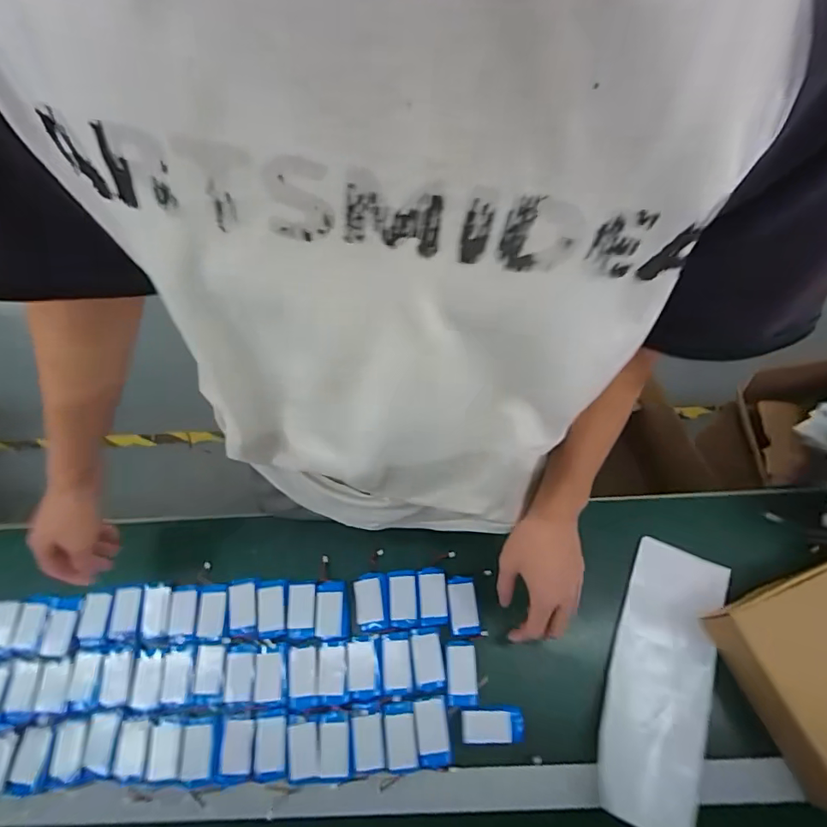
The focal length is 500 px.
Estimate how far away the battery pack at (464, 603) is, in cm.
61.6
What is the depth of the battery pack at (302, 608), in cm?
61.6
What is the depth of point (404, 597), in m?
0.618
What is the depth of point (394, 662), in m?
0.584
